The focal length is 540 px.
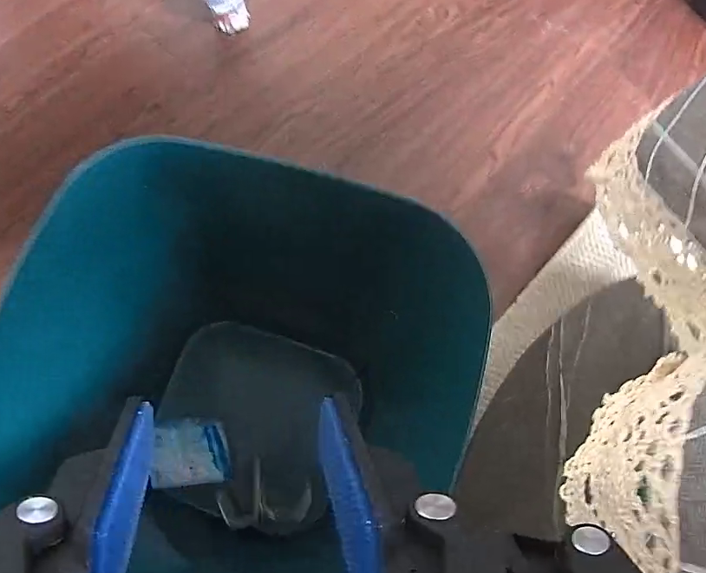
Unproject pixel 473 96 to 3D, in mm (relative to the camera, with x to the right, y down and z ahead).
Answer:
(161, -237, 641)

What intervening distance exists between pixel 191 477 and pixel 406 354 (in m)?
0.225

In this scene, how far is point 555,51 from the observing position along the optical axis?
27.23 inches

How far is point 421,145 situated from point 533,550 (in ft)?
1.868

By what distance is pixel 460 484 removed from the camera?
38.3 cm

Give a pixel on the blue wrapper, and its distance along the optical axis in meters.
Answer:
(190, 452), 0.442 meters

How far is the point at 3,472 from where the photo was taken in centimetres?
22.8

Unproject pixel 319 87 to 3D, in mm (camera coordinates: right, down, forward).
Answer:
(-34, -240, 616)

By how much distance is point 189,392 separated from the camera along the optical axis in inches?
18.52

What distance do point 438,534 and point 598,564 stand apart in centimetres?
2.7

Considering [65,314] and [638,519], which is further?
[65,314]

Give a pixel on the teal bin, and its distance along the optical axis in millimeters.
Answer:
[99,240], 281 millimeters

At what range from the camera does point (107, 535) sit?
7.0cm

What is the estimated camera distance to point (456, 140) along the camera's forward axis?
0.614 metres

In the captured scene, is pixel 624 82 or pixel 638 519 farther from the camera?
pixel 624 82

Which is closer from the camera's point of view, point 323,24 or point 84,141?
point 84,141

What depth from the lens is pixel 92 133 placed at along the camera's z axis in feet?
1.850

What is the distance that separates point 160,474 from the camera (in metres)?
0.432

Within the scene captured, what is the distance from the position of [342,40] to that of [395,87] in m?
0.100
